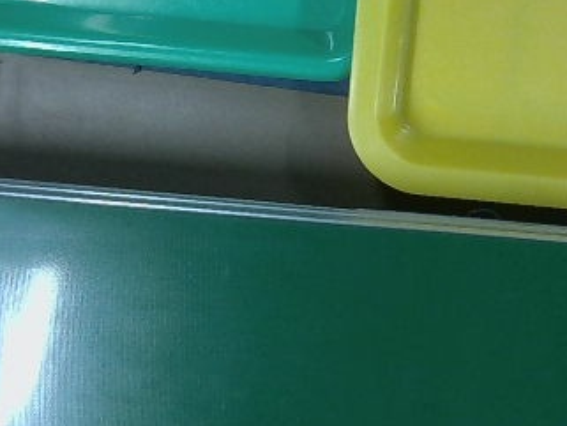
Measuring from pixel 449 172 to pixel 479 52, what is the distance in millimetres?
62

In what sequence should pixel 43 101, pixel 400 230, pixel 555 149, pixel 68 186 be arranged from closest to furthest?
pixel 400 230 < pixel 68 186 < pixel 555 149 < pixel 43 101

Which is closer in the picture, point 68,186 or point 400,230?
point 400,230

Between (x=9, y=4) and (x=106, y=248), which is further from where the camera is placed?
(x=9, y=4)

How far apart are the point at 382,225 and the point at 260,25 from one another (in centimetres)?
12.0

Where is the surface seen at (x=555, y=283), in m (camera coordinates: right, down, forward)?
(0.117, 0.030, 0.342)

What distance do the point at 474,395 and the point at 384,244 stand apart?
81 millimetres

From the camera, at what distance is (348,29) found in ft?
1.26

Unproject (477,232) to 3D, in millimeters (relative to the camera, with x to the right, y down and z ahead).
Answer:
(83, 8, 343)

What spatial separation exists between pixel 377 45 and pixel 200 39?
8.5 centimetres

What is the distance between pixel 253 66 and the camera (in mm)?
381

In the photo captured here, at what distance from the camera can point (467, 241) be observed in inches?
13.52

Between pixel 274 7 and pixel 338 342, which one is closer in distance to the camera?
pixel 338 342

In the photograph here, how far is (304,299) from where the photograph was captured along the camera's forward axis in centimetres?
35.8

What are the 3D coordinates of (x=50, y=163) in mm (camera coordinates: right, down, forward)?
(-118, -25, 430)

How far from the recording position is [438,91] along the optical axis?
0.39 meters

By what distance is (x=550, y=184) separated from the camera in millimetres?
369

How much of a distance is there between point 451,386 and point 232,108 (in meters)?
0.17

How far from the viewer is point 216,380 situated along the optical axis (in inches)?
14.72

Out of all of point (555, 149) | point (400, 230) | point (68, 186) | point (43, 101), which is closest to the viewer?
point (400, 230)

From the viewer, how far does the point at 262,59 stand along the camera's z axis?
14.95 inches

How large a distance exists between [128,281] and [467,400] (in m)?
0.16

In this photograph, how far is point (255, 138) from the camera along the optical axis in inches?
16.26
